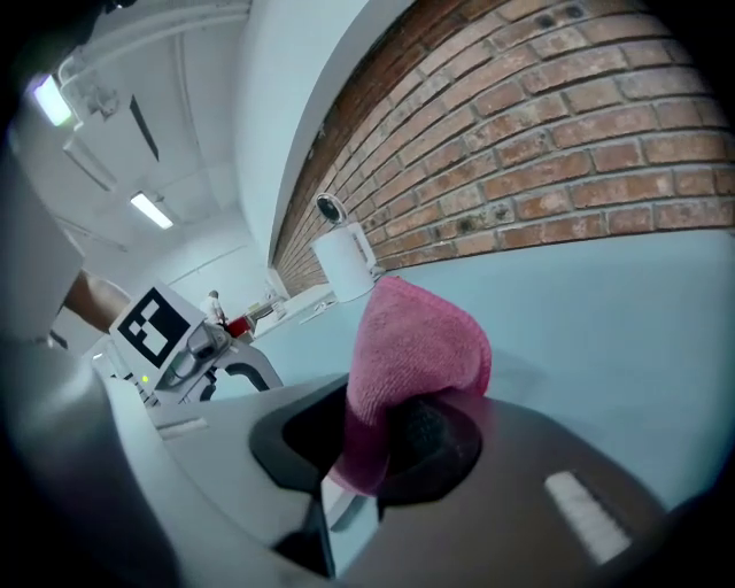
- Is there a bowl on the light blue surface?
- No, there is not.
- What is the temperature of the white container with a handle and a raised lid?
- The photo does not show how hot or cold the container is.
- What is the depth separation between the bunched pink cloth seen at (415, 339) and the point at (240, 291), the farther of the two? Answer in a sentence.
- With the bunched pink cloth seen at (415, 339) set to zero depth, the point at (240, 291) sits at 311.6 cm.
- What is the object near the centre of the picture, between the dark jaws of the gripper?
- A pink cloth.
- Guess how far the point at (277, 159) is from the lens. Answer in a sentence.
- As far as I can tell, the point at (277, 159) is 71.5 cm from the camera.
